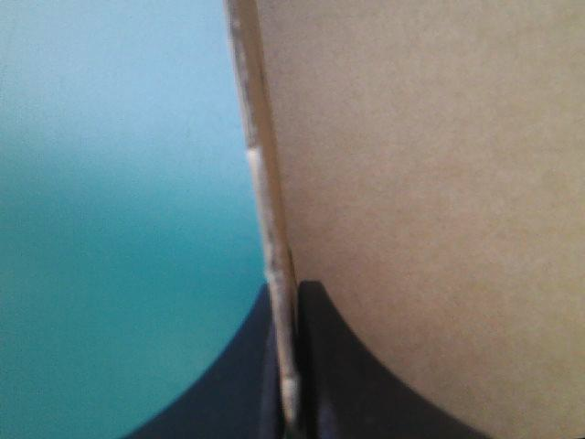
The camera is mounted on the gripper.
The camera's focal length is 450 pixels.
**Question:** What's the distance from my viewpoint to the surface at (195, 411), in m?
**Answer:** 0.065 metres.

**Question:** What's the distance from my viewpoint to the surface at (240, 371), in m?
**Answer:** 0.076 metres.

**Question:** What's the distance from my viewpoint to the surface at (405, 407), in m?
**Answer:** 0.065 metres.

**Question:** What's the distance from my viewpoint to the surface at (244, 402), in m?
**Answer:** 0.067 metres.

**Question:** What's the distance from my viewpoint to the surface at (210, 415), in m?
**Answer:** 0.063 metres.

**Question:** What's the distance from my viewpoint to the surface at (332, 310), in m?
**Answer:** 0.099 metres.

